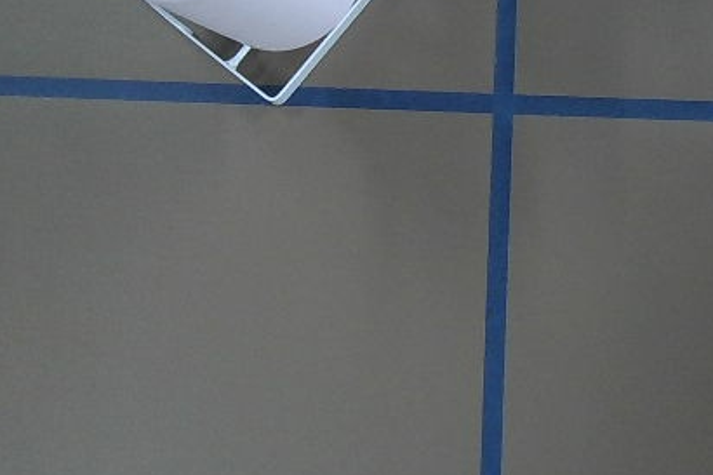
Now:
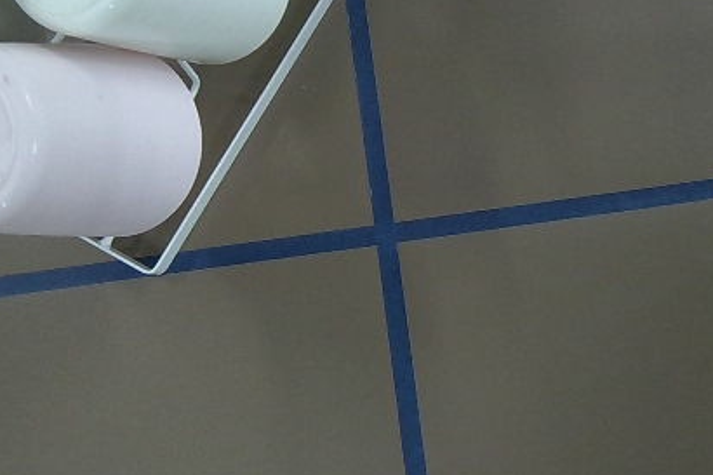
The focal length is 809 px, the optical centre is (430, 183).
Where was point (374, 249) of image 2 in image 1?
[490, 117]
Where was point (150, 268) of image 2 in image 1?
[271, 97]
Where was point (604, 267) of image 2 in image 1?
[712, 173]
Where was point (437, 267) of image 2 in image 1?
[548, 144]
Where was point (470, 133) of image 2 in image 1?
[604, 18]
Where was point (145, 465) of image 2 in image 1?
[238, 282]
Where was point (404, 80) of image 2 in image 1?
out of view
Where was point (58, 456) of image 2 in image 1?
[156, 260]
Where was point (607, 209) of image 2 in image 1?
out of view
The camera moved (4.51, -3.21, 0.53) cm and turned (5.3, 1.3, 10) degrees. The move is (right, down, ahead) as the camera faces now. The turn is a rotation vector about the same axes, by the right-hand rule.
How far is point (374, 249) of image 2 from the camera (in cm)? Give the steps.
Match in image 1: (490, 117)
Lens distortion: small
With the camera's turn undone = (490, 117) rotated by (-5.3, -1.3, -10) degrees = (466, 184)
Shift in x = 466 - 374 = 92 px
Pixels from centre = 466 - 430 = 36 px
Depth = (focal length * move right - pixels from centre * move ahead) / shift = (809 * 4.51 - 36 * 0.53) / 92 = (3648.59 - 19.08) / 92 = 3629.51 / 92 = 39.5 cm
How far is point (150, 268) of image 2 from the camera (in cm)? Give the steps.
Match in image 1: (271, 97)
Lens distortion: small
With the camera's turn undone = (271, 97) rotated by (-5.3, -1.3, -10) degrees = (247, 202)
Shift in x = 247 - 150 = 97 px
Pixels from centre = 247 - 430 = -183 px
Depth = (focal length * move right - pixels from centre * move ahead) / shift = (809 * 4.51 - (-183) * 0.53) / 97 = (3648.59 - (-96.99)) / 97 = 3745.58 / 97 = 38.6 cm
